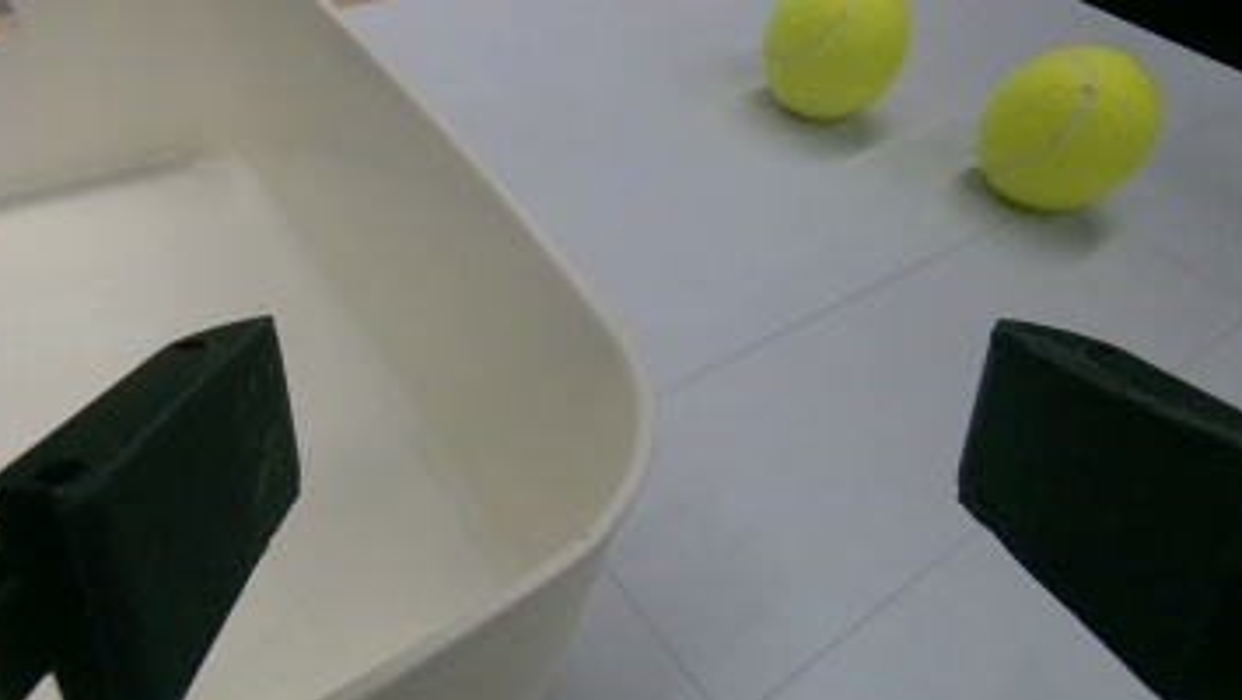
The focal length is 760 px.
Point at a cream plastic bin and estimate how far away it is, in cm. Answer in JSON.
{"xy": [141, 169], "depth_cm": 28.6}
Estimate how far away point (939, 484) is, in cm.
23.7
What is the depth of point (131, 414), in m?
0.071
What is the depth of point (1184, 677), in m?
0.069
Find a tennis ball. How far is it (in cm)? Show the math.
Location: (1072, 113)
Endpoints: (1068, 47), (1068, 208)
Apparent span = 208 − 47 = 161 px
True span ≈ 6.4 cm
Depth = focal length × true span / apparent span = 760 × 6.4 / 161 = 30.2 cm
